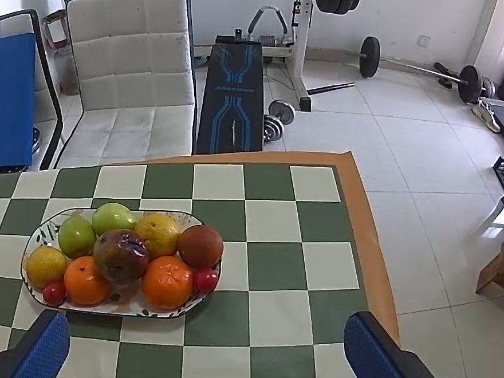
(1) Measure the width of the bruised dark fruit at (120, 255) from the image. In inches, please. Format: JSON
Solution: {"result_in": 2.4}
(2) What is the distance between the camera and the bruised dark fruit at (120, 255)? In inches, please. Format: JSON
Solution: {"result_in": 15.1}
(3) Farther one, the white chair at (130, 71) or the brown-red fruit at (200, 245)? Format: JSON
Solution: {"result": "white chair"}
